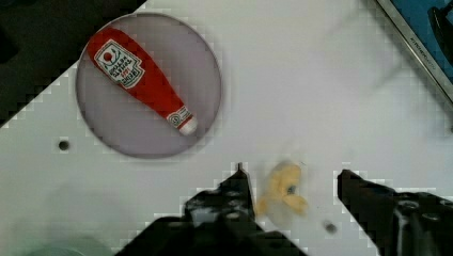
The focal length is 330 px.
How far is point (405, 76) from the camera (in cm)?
59.1
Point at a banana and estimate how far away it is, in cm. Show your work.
Position in the image: (283, 189)
Edges: (274, 223), (299, 165)
Size in pixels = √((299 − 274)² + (223 − 165)²) = 63 px
Physical size ≈ 11.0 cm
Distance = focal length × physical size / size in pixels = 330 × 11.0 / 63 = 57.6 cm
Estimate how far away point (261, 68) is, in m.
0.577
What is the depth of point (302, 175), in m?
0.582
